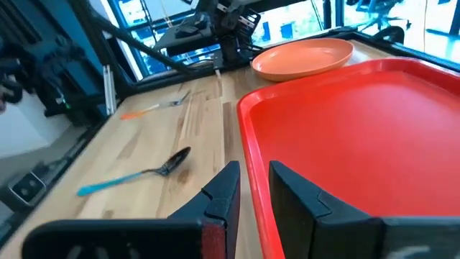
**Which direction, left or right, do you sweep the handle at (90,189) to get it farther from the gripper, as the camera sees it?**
Left

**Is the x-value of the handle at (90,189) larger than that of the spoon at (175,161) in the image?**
No

